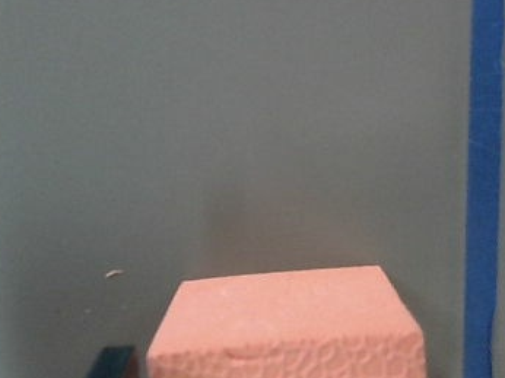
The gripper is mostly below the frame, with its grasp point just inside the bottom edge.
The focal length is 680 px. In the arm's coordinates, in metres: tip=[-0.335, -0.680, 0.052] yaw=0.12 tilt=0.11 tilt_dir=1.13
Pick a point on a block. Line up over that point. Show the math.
Block: at (286, 375)
Spot straight below the gripper: (343, 364)
Error right in the picture ≈ -0.014 m
Error up in the picture ≈ 0.003 m
Picture right, in the arm's axes = (cos(yaw), sin(yaw)) = (cos(0.12), sin(0.12)) = (0.993, 0.120)
Picture up, in the arm's axes = (-sin(yaw), cos(yaw)) = (-0.120, 0.993)
Move = error right × picture right + error up × picture up = -0.014 × (0.993, 0.120) + 0.003 × (-0.120, 0.993) = (-0.014, 0.001) m
New position = tip + move = (-0.335, -0.680) + (-0.014, 0.001) = (-0.349, -0.679) m
Length of the move = √((-0.014)² + 0.001²) = 0.014 m
Already lined up (within 0.02 m)? 0.014 < 0.02, so yes
